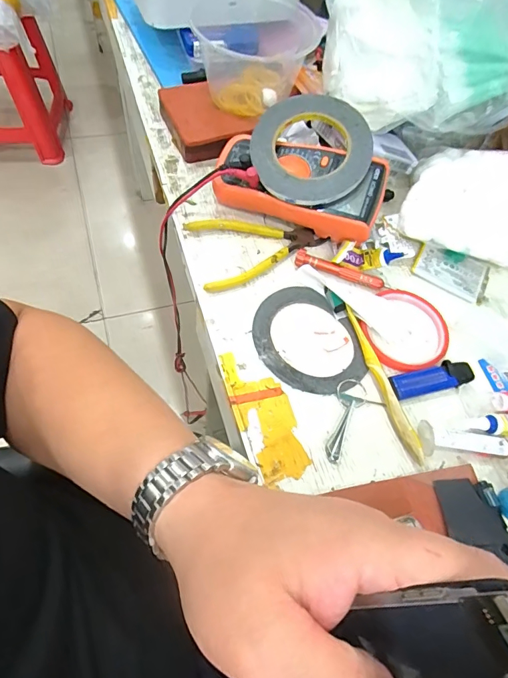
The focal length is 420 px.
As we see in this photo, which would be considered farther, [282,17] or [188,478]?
[282,17]

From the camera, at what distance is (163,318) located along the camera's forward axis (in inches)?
50.39

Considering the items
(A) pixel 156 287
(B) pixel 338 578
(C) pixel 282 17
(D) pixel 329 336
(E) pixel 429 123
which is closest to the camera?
(B) pixel 338 578

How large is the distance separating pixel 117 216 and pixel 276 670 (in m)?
1.558

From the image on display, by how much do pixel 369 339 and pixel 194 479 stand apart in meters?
0.260

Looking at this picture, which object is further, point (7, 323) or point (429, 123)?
point (429, 123)

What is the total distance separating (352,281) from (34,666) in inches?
15.46

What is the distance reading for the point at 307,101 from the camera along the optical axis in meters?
0.454

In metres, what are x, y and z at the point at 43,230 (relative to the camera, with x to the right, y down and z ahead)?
(-0.754, -0.388, 1.495)

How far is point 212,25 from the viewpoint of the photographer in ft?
1.911

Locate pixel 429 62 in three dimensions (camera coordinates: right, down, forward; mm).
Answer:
(179, -282, 427)

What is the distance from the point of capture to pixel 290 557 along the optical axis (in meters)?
0.155

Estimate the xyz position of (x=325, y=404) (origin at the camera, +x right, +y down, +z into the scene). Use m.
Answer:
(0.065, 0.060, 0.382)

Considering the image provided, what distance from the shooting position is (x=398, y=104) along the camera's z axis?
44.8 cm

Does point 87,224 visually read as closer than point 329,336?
No

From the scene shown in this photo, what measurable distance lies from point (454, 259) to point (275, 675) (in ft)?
1.507

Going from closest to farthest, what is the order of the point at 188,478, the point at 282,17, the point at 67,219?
the point at 188,478, the point at 282,17, the point at 67,219

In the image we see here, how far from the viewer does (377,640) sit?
163 mm

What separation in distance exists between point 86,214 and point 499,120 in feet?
4.537

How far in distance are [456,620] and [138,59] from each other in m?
0.717

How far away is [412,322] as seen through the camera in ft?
1.429

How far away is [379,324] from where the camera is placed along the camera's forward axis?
421 mm

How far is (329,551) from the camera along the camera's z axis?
154 mm
